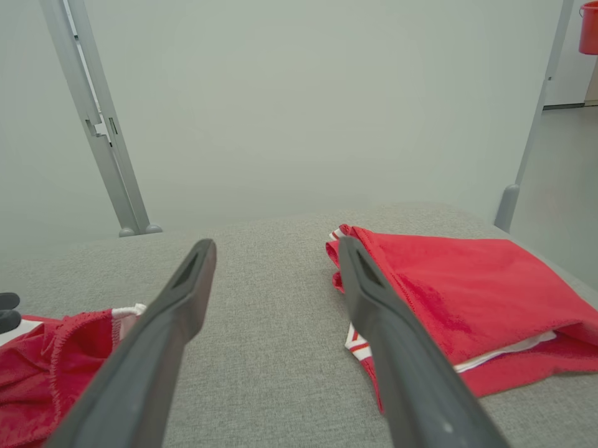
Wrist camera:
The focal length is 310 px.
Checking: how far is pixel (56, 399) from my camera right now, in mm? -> 178 mm
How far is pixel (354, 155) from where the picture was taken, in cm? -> 73.4 cm
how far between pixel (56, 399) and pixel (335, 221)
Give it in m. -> 0.364 m
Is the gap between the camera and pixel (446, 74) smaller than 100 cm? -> yep
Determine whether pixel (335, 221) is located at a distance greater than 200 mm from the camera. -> yep
